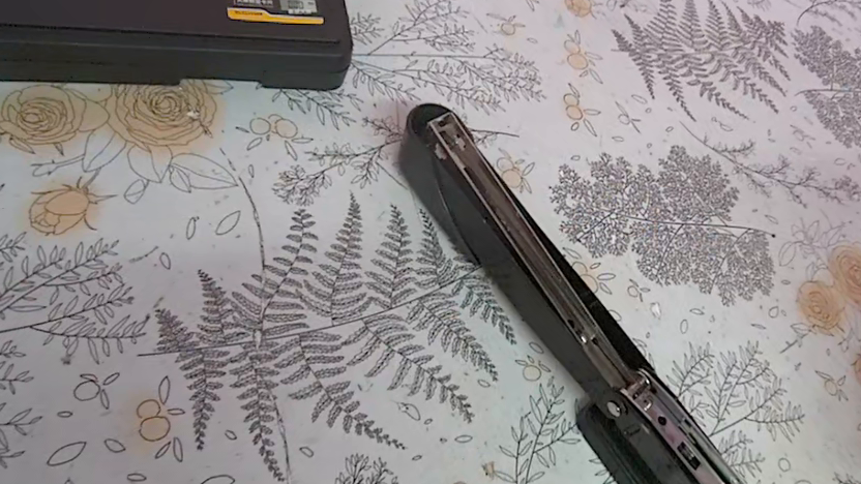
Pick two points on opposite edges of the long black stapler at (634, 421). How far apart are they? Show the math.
Actual size ≈ 3.9 cm
Endpoints: (593, 451), (673, 393)
Size in the image = √((673 − 593)² + (451 − 393)²) = 99 px
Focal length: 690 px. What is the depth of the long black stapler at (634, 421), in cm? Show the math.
Depth = focal length × actual size / size in the image = 690 × 3.9 / 99 = 27.2 cm
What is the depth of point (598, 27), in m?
0.420
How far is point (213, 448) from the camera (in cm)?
23.5
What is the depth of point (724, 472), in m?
0.271
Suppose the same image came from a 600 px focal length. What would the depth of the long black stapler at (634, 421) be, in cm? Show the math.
Depth = focal length × actual size / size in the image = 600 × 3.9 / 99 = 23.6 cm
